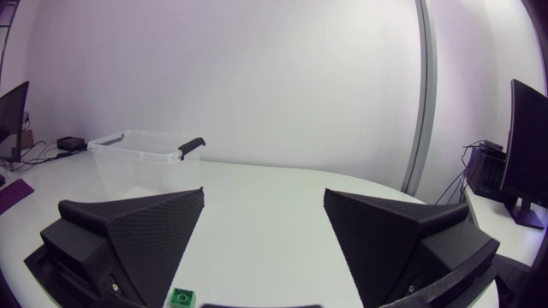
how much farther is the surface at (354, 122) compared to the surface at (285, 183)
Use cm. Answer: 12
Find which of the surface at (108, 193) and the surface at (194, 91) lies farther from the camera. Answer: surface at (194, 91)
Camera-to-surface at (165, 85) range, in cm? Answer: 74
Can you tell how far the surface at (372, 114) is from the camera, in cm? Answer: 76
